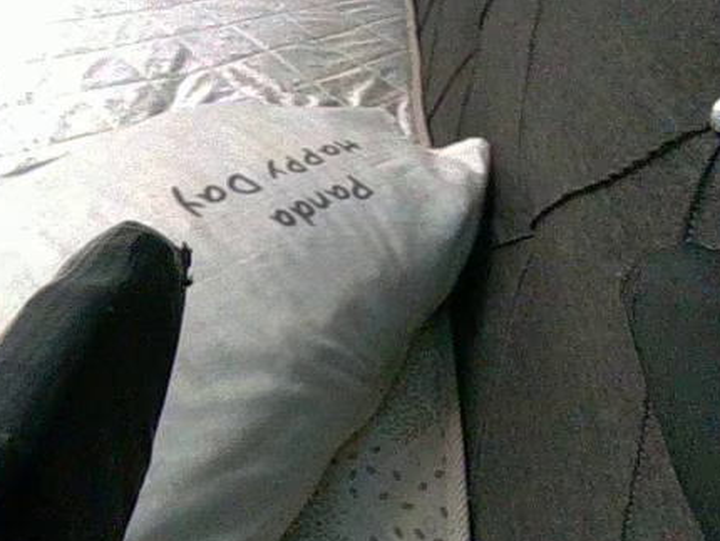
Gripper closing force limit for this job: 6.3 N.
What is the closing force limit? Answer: The closing force limit is 6.3 N.
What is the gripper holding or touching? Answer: Nothing clearly held; one finger is over or against the pillow
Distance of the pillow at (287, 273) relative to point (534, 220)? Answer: About 15.1 cm.
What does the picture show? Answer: A pale pillow with upside-down writing lies on a shiny quilted surface beside dark grey fabric, with dark gripper fingers in view.
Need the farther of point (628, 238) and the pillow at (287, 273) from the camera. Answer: The farther one is the pillow at (287, 273).
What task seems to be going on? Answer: Possibly picking up or moving a pillow
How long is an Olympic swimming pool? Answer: 50 metres
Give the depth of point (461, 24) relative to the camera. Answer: Around 69.1 cm.
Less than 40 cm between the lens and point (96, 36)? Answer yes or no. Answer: no
